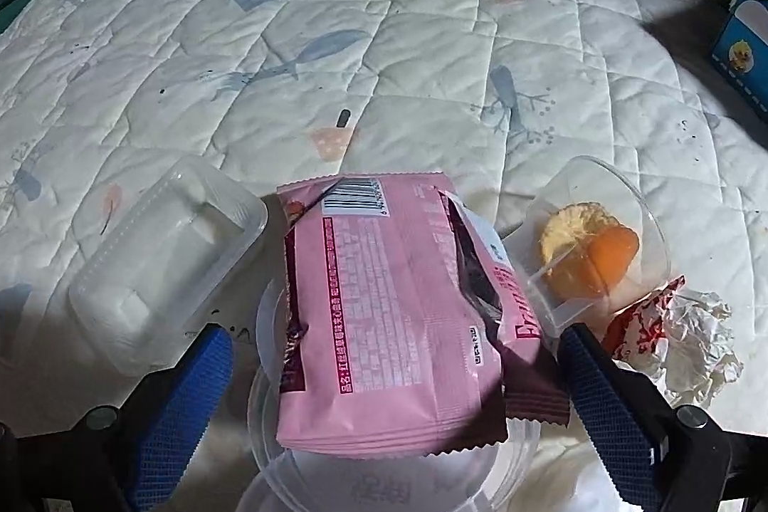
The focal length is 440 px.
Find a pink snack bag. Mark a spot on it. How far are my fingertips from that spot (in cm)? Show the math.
Where the fingertips would meet: pixel (390, 323), depth ≈ 13.1 cm
Pink snack bag: pixel (413, 340), depth ≈ 10.9 cm
Forward = object depth - fingertip depth = 10.9 - 13.1 = -2.2 cm
Right of the fingertips ≈ 0.6 cm
Down from the fingertips ≈ -0.1 cm
Distance = √(forward² + right² + down²) = √((-2.2)² + 0.6² + (-0.1)²) = 2.3 cm
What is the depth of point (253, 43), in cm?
26.3
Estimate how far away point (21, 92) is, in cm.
25.0
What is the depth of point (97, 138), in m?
0.225
